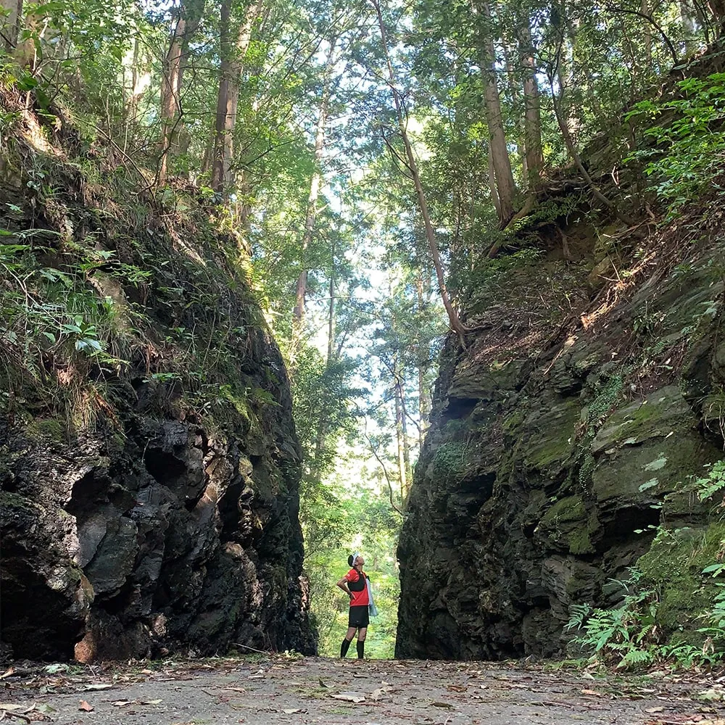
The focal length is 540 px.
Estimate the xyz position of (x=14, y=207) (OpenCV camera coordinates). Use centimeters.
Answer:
(-344, -153, 532)

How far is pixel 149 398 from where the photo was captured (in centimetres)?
669

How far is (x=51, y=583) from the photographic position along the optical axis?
4383 millimetres

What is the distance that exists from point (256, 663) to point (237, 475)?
2.93 metres

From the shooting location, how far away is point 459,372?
12.7 metres

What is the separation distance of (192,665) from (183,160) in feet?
27.8

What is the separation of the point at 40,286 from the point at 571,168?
11274 mm

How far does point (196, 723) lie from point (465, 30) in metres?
10.9

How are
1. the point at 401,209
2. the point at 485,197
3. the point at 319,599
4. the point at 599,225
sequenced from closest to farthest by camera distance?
the point at 599,225
the point at 485,197
the point at 401,209
the point at 319,599

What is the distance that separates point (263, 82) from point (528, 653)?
13.8 metres

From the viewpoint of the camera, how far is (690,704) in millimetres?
2799

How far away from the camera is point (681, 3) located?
12.7 m

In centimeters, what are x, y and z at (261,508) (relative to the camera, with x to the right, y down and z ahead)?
(-180, 260, 956)

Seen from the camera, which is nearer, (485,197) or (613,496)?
(613,496)

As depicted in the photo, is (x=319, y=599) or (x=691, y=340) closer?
(x=691, y=340)

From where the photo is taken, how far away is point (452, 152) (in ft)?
49.9

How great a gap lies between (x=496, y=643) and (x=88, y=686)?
7.18 m

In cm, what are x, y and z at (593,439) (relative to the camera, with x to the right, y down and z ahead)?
(297, 99, 691)

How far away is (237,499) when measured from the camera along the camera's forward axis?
850 cm

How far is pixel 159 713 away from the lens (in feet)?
8.93

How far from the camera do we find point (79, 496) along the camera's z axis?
16.9 ft

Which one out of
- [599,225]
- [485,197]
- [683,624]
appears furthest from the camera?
[485,197]
